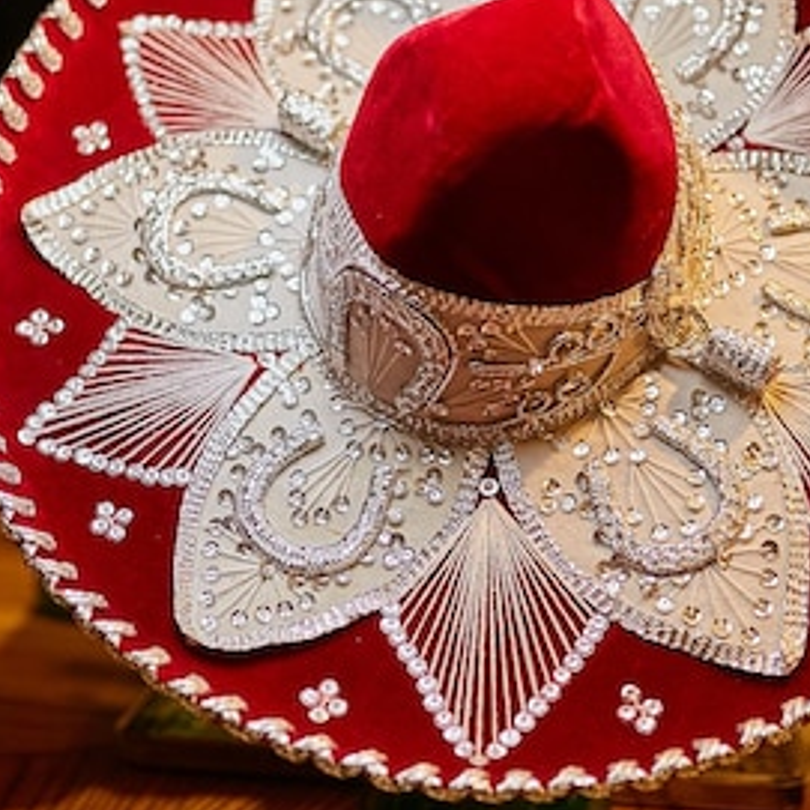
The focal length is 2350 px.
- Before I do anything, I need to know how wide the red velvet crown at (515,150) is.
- around 0.139 m
